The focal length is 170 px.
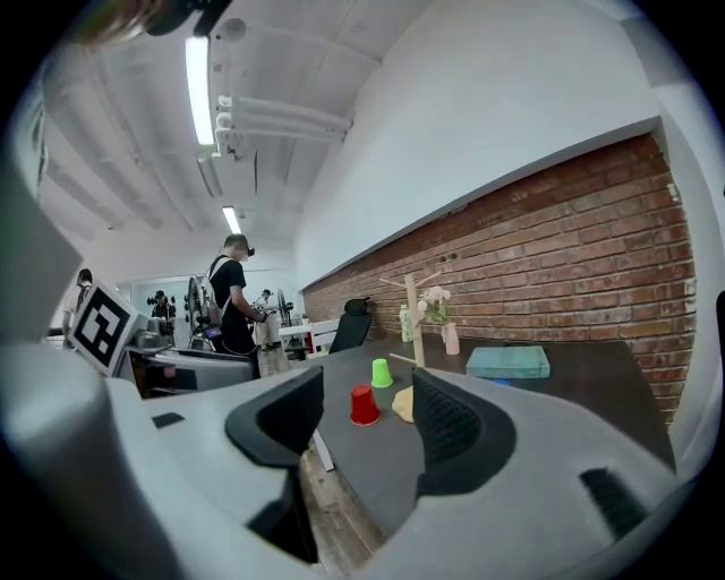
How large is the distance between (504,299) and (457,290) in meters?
0.255

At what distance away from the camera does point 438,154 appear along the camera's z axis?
0.695 meters

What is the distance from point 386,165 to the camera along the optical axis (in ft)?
3.429

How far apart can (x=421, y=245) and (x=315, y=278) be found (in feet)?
6.981

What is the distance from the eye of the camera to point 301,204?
3.313 metres

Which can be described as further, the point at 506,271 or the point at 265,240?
the point at 265,240

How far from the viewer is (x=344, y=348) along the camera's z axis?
1392 millimetres

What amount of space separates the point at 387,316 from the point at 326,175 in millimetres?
2026

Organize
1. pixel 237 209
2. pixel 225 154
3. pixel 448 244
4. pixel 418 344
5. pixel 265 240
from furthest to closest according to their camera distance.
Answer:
pixel 265 240 > pixel 237 209 > pixel 225 154 > pixel 448 244 > pixel 418 344

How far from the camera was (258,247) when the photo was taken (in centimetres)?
419.8

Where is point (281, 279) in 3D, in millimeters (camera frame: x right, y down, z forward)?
(-2283, -129, 4416)

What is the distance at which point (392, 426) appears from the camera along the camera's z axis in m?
0.317

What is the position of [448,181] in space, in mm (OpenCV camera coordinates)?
(397, -485, 689)

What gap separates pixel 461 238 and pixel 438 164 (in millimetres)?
396

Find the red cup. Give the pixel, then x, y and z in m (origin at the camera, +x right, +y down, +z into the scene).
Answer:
[363, 407], at (-0.003, 0.296, 0.355)

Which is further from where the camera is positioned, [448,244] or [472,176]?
[448,244]

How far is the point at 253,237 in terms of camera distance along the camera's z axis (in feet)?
13.591

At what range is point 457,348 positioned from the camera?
2.129 feet
